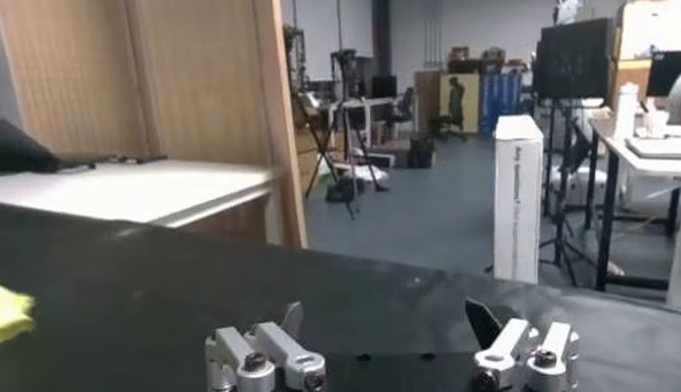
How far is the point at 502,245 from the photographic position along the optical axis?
114.8 cm

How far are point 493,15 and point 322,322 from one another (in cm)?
672.3

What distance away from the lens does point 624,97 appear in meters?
1.521

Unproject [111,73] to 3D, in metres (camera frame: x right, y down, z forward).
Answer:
(-0.900, -0.483, 1.799)

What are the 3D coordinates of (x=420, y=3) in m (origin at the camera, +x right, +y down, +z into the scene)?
(1.183, -2.827, 6.493)

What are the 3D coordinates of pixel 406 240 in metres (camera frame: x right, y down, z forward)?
(0.445, 0.298, 2.911)

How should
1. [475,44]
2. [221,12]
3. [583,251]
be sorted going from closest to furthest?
[221,12] → [583,251] → [475,44]

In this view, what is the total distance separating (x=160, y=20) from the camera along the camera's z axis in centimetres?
167.6

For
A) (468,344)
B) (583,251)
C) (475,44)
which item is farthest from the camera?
(475,44)

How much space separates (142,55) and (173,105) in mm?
219

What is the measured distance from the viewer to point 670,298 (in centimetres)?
121.2

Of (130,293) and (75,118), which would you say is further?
(75,118)

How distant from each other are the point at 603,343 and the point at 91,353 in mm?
483

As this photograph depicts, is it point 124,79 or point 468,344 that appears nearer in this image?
point 468,344

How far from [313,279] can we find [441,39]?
660.0 centimetres

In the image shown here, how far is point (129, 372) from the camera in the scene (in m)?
0.399

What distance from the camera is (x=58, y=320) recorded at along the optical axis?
501 millimetres

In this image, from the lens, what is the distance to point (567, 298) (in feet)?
1.528

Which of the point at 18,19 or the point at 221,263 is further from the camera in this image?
the point at 18,19

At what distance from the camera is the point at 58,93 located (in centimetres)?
180.7

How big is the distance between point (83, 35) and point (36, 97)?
0.304m

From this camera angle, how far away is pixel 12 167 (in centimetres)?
154.4

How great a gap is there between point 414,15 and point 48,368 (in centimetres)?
689.2
